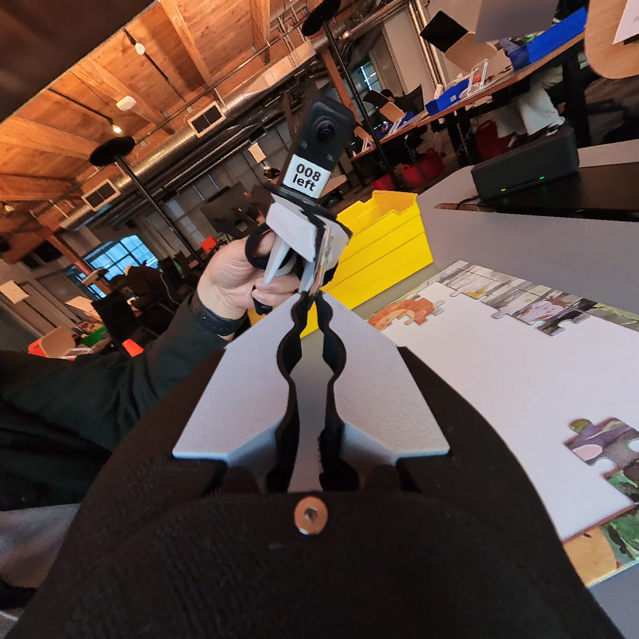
Which object has the greater depth, the point at column 248, row 351 or the point at column 393, row 272?
Answer:
point at column 393, row 272
What depth does the camera see the point at column 594, row 111 at? (in centimetres)
Answer:
225
From where the camera stands, is the point at column 70, row 55 or the point at column 107, row 118 closer?
Answer:
point at column 70, row 55
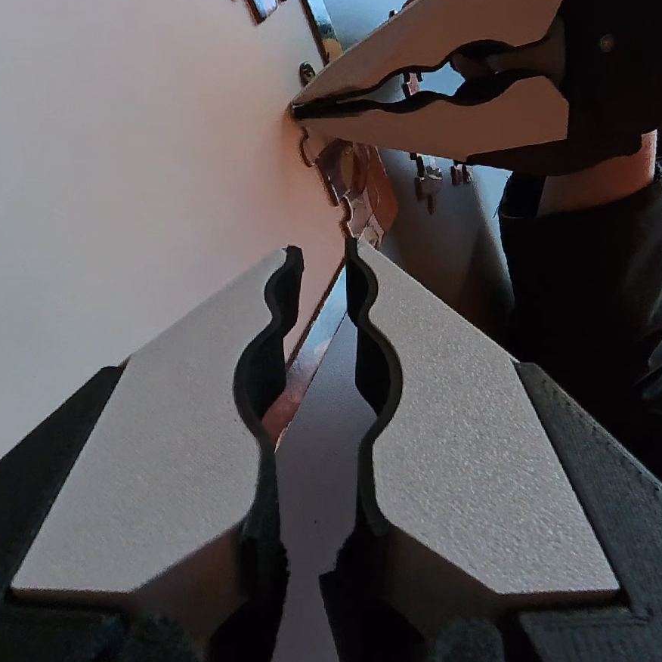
Which object has the greater depth, the point at column 503, row 180 or the point at column 397, row 138?
Answer:
point at column 503, row 180
What depth does the camera see the point at column 421, row 401 at? (in centimetres)
Answer:
9
From where the camera stands, is the point at column 197, row 271 or the point at column 145, row 358 closer?
Answer:
point at column 145, row 358
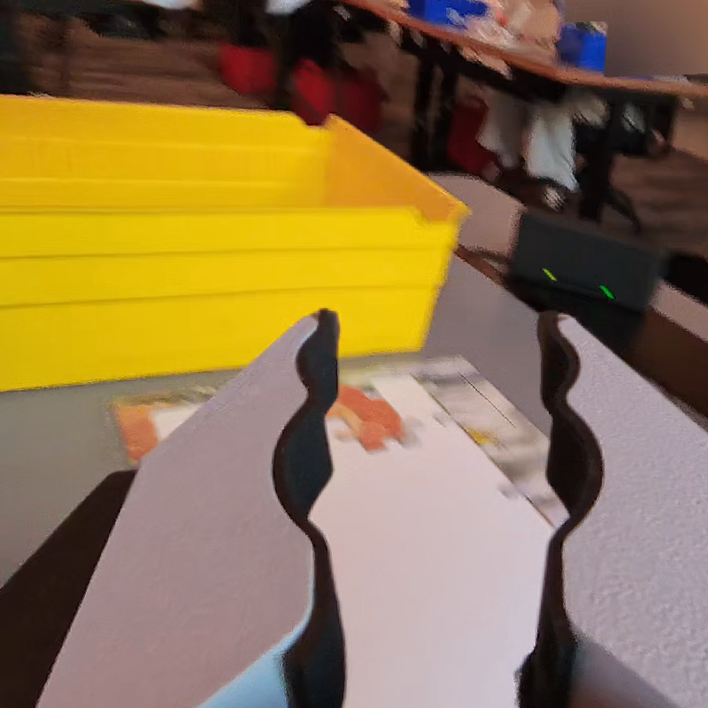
Which object has the greater depth, the point at column 470, row 226 or the point at column 235, row 690?
Answer:
point at column 470, row 226
What depth does the camera see the point at column 376, row 225 at? (in centimetres)
Answer:
41
From where the camera stands, is the point at column 320, row 397 or the point at column 133, row 51 closer?
Answer:
point at column 320, row 397
